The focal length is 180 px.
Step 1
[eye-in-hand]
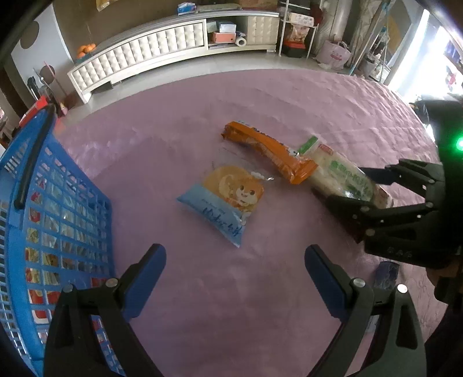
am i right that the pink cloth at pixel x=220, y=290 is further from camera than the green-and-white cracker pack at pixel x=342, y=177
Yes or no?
No
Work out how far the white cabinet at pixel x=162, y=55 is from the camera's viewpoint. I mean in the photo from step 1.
Approximately 94.5 cm
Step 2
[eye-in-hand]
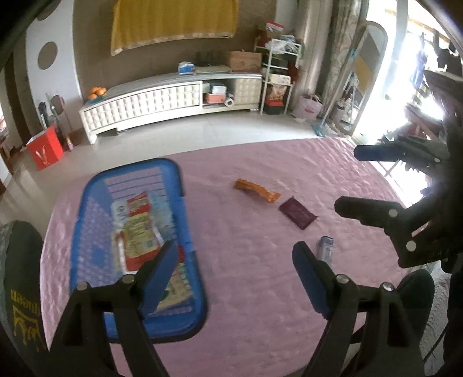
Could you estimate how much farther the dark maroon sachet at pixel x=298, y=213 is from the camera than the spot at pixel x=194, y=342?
Approximately 17.9 cm
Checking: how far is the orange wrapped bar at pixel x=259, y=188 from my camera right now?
Approximately 39.1 cm
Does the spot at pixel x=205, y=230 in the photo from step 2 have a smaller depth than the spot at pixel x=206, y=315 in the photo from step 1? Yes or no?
No
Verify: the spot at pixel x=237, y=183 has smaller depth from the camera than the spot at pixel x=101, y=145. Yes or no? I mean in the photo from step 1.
Yes
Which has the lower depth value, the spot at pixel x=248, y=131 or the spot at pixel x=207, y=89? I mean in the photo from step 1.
The spot at pixel x=248, y=131
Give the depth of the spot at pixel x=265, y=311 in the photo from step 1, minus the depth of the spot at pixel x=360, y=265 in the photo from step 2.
-16.9 cm
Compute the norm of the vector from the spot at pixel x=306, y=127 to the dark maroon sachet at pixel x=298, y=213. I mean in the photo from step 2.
Approximately 157.2 cm
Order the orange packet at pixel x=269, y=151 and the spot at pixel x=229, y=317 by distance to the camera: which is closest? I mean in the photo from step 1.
The spot at pixel x=229, y=317
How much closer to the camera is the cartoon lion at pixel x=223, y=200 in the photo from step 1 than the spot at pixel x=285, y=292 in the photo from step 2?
11.8 cm
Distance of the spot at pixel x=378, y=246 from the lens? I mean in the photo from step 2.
Approximately 32.6 cm
